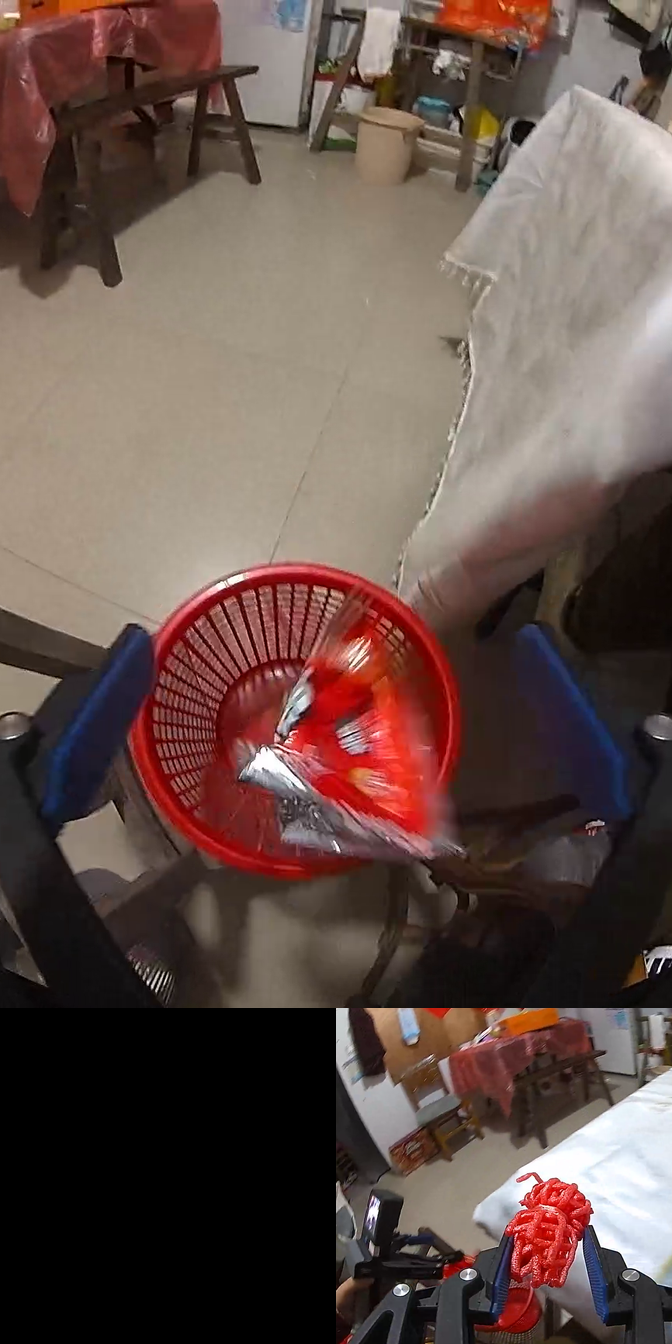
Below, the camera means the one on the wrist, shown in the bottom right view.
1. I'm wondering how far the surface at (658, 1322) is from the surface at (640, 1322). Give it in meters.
I'd say 0.006 meters.
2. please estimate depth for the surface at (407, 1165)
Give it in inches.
Roughly 77.8 inches.
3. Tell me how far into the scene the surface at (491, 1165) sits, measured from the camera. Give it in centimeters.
Its depth is about 162.6 centimeters.
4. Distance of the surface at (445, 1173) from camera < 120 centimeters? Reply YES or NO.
NO
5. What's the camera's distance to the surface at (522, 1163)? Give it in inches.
That's 59.6 inches.
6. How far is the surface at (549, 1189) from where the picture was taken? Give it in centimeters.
Depth: 12.2 centimeters.
